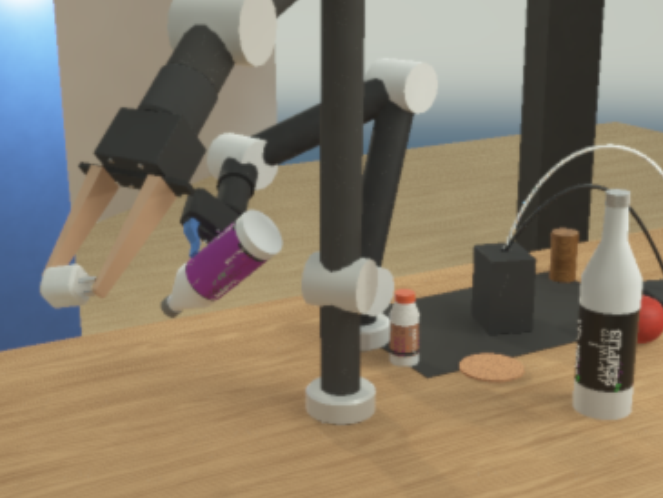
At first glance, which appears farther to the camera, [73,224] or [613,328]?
[613,328]

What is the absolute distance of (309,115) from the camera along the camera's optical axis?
5.115ft

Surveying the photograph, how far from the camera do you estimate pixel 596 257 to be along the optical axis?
1.35 metres

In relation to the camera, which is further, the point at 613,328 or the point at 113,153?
the point at 613,328

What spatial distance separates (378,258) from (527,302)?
0.834 ft

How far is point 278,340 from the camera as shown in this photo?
5.387ft

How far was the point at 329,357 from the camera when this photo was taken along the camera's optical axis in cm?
136.1

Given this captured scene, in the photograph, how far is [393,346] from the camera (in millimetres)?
1540

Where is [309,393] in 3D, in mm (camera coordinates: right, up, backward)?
(-30, -194, -1385)

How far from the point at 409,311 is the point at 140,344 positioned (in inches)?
17.20

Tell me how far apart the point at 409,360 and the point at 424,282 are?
0.38 metres

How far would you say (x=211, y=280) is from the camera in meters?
1.36

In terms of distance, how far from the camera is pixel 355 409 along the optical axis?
136.2cm

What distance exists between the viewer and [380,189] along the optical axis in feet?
5.14

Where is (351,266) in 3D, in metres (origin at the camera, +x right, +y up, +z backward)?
(0.025, -0.022, -1.320)

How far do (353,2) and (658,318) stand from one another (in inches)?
28.14
